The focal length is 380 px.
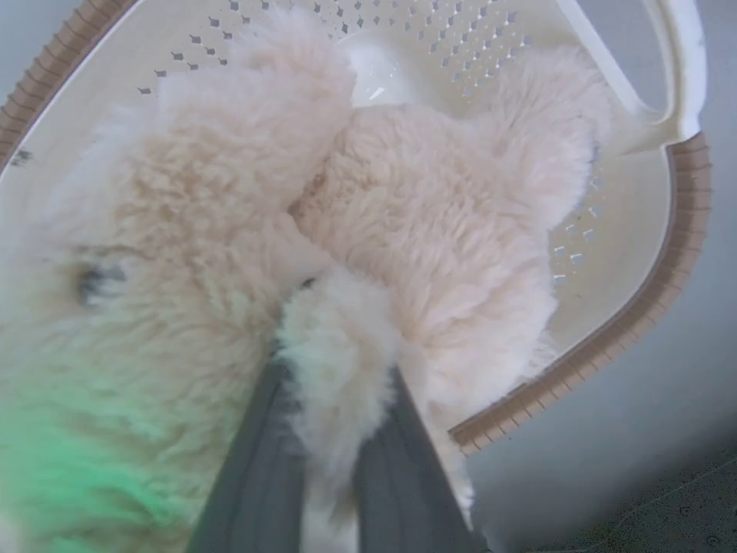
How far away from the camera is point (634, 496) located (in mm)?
352

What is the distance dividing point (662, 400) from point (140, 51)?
0.450 meters

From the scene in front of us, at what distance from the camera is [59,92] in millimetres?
156

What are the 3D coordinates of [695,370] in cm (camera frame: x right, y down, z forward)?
(27.2, 7.9, 32.4)

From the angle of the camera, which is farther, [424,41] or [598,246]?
[424,41]

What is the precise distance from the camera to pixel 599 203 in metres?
0.185

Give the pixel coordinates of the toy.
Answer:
(452, 230)

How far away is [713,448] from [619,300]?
292 mm

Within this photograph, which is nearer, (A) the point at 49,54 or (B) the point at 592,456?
(A) the point at 49,54

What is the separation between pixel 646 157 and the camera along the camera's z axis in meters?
0.162

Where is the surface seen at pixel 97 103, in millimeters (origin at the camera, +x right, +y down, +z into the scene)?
(-137, -88, 174)

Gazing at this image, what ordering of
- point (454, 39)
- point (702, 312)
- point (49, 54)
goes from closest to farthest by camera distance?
point (49, 54) → point (454, 39) → point (702, 312)

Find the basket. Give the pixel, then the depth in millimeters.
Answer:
(686,230), 154 millimeters

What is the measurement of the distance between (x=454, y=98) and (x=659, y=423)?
0.324 metres

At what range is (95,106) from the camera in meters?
0.175

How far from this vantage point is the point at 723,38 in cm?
26.9

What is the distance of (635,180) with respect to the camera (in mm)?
169

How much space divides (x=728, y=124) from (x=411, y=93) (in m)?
0.238

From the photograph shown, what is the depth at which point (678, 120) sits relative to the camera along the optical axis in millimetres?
144
